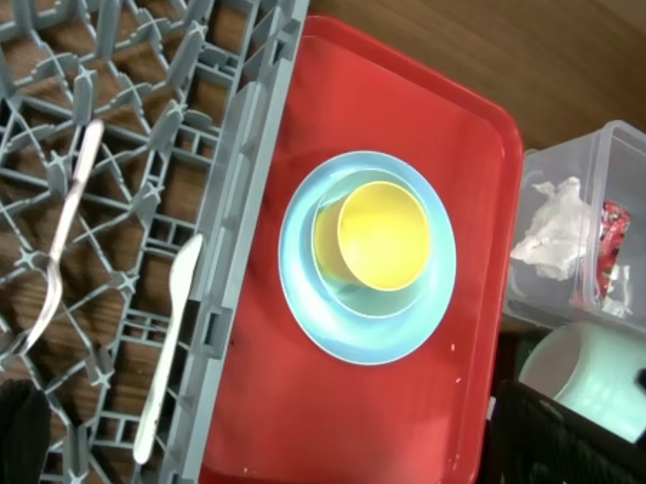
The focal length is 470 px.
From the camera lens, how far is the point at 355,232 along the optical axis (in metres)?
0.333

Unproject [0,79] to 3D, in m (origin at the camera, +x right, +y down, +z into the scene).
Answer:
(-0.192, -0.098, 0.255)

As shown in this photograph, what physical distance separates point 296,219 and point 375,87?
16.1 cm

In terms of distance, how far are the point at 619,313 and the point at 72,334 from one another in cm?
54.5

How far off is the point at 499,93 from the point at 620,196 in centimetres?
20.0

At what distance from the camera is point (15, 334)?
0.288 metres

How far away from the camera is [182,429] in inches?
10.45

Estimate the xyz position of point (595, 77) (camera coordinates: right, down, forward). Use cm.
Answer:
(33.8, -20.6, 61.7)

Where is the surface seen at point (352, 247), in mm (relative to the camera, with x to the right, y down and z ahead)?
(19, 4, 331)

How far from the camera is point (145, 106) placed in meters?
0.335

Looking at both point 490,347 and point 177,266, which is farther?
point 490,347

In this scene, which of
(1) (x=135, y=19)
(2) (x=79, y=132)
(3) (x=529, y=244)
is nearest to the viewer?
(2) (x=79, y=132)

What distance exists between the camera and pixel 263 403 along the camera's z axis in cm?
37.2

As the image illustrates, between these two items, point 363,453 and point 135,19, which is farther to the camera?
point 363,453

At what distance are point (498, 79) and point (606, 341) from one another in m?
0.301

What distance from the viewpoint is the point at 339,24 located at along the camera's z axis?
1.369ft

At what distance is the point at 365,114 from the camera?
43.9 cm

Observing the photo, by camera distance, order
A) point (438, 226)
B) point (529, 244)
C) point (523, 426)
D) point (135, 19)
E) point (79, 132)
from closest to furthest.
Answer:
point (523, 426) < point (79, 132) < point (135, 19) < point (438, 226) < point (529, 244)

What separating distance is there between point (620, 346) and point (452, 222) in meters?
0.175

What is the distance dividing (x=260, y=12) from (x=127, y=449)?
0.361 m

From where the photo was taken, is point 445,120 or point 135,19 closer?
point 135,19

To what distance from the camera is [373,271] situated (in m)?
0.332

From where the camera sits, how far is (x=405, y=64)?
1.494ft
